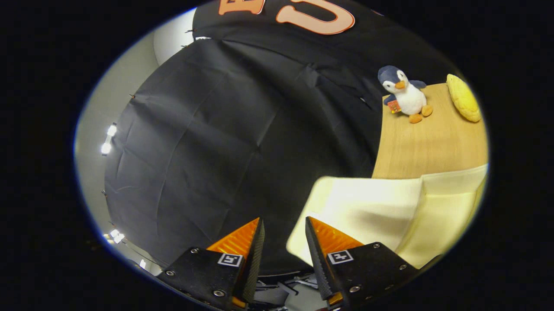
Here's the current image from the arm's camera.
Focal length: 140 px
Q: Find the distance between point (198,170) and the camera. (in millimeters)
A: 571
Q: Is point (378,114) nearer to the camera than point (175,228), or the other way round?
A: point (175,228)
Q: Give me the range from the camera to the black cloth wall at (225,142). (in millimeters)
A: 614
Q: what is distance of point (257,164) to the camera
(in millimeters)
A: 657
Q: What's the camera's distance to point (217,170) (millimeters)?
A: 599
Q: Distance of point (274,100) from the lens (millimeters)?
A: 673
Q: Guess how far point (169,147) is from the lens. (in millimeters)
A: 524
